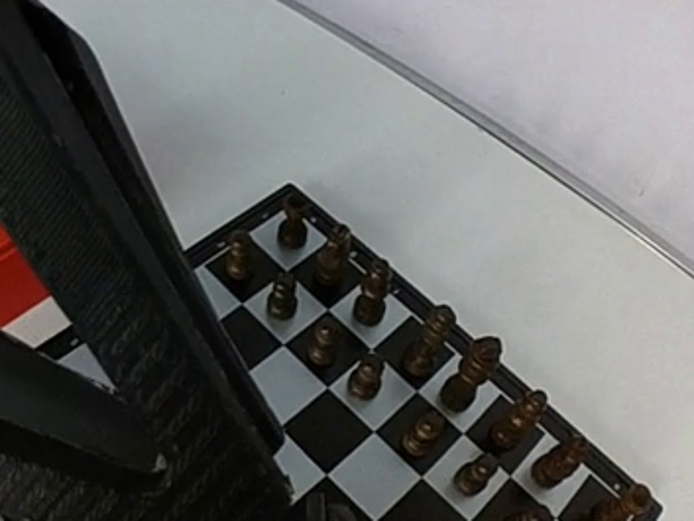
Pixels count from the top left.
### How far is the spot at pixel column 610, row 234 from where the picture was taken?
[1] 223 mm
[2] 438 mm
2

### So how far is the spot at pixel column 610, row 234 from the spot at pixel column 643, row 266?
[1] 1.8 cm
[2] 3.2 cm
2

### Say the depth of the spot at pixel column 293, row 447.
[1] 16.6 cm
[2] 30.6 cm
2

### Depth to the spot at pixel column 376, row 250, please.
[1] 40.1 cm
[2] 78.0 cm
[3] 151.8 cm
1

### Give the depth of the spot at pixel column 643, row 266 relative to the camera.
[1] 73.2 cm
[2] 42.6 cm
2

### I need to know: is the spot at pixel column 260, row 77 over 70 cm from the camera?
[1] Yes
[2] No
2

